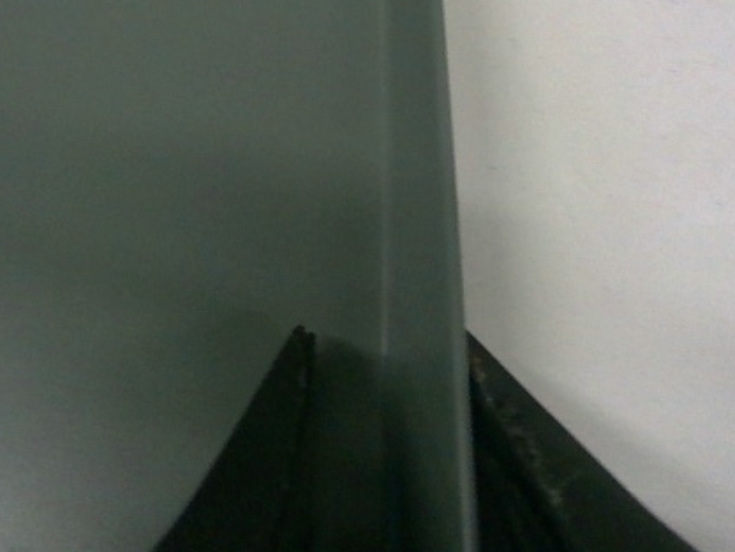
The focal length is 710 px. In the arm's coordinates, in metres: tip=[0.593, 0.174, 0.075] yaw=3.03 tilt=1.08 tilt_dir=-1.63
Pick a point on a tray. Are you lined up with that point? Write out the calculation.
Tray: at (90, 110)
Where the gripper would land if it went straight down: (367, 347)
Error right in the image ≈ -0.047 m
Error up in the image ≈ 0.041 m
Image right, in the arm's axes = (cos(yaw), sin(yaw)) = (cos(3.03), sin(3.03)) = (-0.994, 0.111)
Image up, in the arm's axes = (-sin(yaw), cos(yaw)) = (-0.111, -0.994)
Move = error right × image right + error up × image up = -0.047 × (-0.994, 0.111) + 0.041 × (-0.111, -0.994) = (0.042, -0.046) m
New position = tip + move = (0.593, 0.174) + (0.042, -0.046) = (0.635, 0.128) m
Distance to move = √(0.042² + (-0.046)²) = 0.062 m
Lined up (within 0.02 m)? 0.062 ≥ 0.02, so no
